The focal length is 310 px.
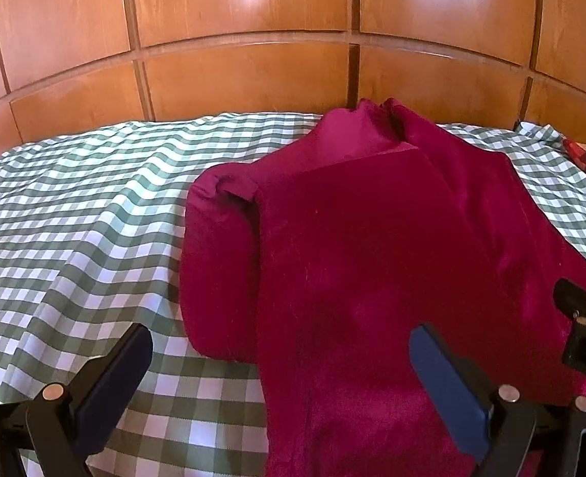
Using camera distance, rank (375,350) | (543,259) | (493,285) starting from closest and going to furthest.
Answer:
(375,350) → (493,285) → (543,259)

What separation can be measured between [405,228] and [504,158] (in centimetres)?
26.6

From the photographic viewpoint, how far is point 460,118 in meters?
0.547

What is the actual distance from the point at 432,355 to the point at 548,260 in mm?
239

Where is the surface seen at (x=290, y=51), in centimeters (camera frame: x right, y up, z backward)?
(-0.1, 32.8, -48.2)

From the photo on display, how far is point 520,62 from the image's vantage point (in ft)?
1.503

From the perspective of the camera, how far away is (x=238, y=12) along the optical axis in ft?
1.424

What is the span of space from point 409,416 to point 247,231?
179 millimetres

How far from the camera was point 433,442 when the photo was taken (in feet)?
0.370

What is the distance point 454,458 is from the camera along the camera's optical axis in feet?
0.344

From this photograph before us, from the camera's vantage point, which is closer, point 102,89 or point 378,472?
point 378,472

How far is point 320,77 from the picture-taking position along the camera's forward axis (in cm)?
51.1

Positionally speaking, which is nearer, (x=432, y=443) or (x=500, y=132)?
(x=432, y=443)

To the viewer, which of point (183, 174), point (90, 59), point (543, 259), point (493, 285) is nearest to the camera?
point (493, 285)

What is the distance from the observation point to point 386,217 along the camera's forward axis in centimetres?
23.1

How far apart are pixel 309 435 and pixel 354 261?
110 mm

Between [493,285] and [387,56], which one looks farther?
[387,56]

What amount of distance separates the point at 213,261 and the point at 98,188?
22.3 cm

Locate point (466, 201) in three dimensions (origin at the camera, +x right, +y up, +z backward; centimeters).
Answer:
(17.4, 3.6, -28.0)

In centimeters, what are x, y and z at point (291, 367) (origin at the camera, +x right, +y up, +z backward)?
(0.0, -6.3, -14.4)

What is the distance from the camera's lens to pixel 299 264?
19.5 cm

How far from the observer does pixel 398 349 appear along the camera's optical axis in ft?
0.486

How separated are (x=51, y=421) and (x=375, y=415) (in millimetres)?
129
